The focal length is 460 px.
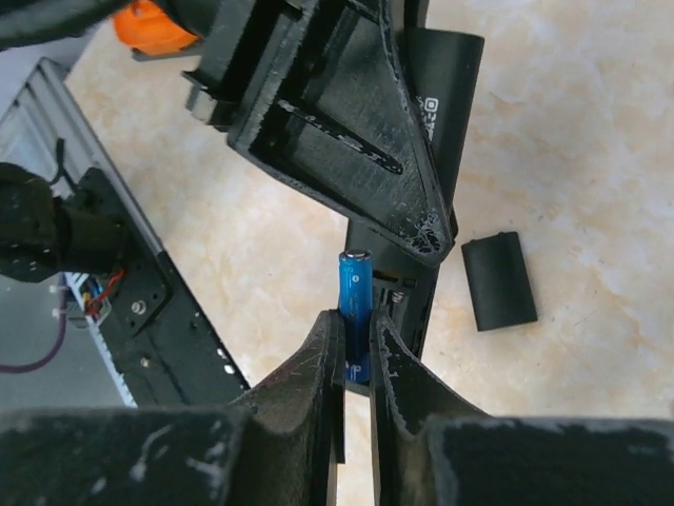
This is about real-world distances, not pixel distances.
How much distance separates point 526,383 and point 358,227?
0.603 ft

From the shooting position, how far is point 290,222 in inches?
15.61

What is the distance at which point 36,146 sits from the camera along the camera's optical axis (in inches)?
23.68

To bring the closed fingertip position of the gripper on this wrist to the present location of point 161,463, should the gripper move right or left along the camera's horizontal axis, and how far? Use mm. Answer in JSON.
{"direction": "left", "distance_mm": 19}

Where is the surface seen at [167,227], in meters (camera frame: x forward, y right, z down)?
(0.471, -0.169, -0.026)

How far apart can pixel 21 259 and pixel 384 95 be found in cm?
36.9

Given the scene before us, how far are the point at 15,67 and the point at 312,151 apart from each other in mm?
645

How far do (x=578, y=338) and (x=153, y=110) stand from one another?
1.527ft

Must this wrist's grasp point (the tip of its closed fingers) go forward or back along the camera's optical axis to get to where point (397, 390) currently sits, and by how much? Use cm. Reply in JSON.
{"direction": "back", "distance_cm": 6.7}

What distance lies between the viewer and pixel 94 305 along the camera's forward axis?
1.630 feet

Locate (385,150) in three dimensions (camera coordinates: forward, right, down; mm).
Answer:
(157, 17, -35)

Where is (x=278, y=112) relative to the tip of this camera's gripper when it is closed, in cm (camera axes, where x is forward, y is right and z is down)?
(0.7, -2.6, -6.9)

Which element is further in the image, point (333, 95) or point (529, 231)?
point (529, 231)

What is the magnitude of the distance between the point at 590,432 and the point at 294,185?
5.48 inches

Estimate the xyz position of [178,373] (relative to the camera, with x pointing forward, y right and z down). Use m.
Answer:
(0.435, -0.147, 0.113)

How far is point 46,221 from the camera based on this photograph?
400 millimetres

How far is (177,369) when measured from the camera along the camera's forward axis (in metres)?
0.436

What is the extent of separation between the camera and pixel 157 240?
1.570 feet

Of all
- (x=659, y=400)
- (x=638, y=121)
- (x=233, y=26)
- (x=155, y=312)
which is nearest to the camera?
(x=233, y=26)

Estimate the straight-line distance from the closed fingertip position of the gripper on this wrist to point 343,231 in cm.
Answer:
22.4

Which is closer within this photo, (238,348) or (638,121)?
(638,121)

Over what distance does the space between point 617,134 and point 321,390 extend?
28.3cm

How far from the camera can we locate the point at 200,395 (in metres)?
0.419

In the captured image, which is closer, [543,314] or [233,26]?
[233,26]

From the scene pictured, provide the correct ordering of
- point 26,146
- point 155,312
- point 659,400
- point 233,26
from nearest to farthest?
point 233,26, point 659,400, point 155,312, point 26,146

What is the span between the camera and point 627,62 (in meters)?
0.278

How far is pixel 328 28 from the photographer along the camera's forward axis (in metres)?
0.147
